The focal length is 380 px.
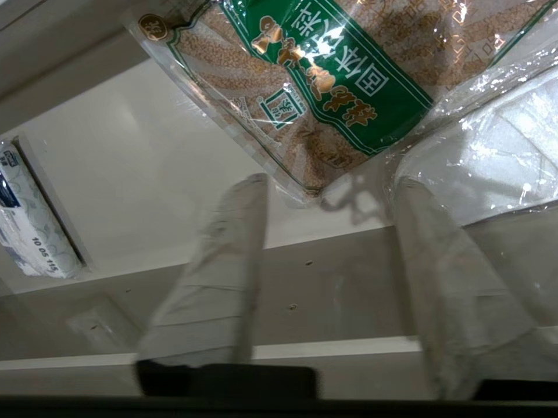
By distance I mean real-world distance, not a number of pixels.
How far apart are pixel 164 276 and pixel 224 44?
30.7 centimetres

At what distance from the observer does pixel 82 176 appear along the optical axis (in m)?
0.466

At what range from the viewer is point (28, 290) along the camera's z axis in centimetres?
65.4

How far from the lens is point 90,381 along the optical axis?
0.361m

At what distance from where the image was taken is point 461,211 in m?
0.304

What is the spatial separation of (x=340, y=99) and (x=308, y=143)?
0.162 feet

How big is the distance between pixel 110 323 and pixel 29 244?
17.5cm

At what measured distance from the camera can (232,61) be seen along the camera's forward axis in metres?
0.284

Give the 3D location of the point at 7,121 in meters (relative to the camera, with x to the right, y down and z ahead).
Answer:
(-0.319, -0.104, 0.455)

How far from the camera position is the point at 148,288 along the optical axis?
1.546 feet

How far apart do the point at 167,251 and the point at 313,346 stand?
0.905 ft

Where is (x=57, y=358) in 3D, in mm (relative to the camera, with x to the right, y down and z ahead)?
(-244, 165, 420)

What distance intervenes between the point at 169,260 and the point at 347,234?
245 mm

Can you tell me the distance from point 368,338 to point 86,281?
0.474 meters

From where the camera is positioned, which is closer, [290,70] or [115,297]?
[290,70]

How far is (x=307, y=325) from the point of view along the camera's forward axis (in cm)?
30.0

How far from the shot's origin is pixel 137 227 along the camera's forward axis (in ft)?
1.591

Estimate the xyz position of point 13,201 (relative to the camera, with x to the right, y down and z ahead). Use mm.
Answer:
(-331, -9, 481)

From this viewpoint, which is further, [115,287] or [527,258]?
[115,287]

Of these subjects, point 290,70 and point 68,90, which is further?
point 68,90

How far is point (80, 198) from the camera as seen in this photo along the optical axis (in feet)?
1.608
